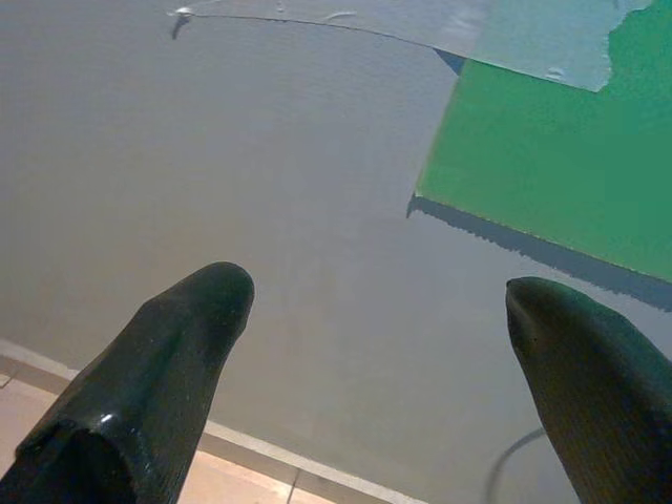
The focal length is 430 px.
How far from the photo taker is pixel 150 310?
74mm

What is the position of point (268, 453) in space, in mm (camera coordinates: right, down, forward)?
(-119, 350, 728)

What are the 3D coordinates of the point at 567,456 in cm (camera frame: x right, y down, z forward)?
(4.1, 3.7, 7.6)

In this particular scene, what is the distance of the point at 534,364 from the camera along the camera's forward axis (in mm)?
88

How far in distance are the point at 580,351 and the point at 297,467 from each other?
77.0cm

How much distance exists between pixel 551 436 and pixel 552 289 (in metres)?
0.03

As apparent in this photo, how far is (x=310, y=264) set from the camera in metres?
0.38

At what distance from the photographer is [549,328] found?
84 mm

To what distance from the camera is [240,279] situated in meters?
0.10

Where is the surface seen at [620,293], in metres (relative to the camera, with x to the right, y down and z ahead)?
(0.208, 0.033, 0.311)

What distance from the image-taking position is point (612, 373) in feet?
0.22

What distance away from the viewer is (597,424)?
0.222 feet

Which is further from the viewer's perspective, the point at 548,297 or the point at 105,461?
the point at 548,297

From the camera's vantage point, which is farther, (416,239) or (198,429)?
(416,239)

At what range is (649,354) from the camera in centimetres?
6.7

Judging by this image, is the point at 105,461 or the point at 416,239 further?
the point at 416,239

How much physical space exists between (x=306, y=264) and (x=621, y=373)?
1.076 feet

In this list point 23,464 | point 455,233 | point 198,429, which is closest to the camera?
point 23,464

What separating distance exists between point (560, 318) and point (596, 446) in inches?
0.90

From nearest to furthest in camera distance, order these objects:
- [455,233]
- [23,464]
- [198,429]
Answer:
[23,464] < [198,429] < [455,233]

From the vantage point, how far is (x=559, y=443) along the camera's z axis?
79mm
